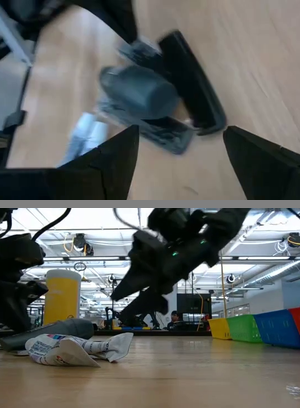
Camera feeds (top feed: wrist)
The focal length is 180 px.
The along-axis distance from the fingertips to the dark grey tube located at (x=143, y=95) works out to 0.043 m.
Along where the gripper points, the separation between its tips and the flat black comb located at (x=192, y=83) is 0.067 m.
Relative to the end effector, the silvery sachet located at (x=151, y=129) falls on the left.
The approach depth from the fingertips to the silvery sachet located at (x=151, y=129) is about 0.057 m.
In the plane at right angles to the fingers, the tool must move to align with the dark grey tube located at (x=143, y=95) by 0.027 m to the left and 0.008 m up.
The end effector points straight at the flat black comb located at (x=192, y=83) after shifting 0.016 m to the right and 0.012 m up.
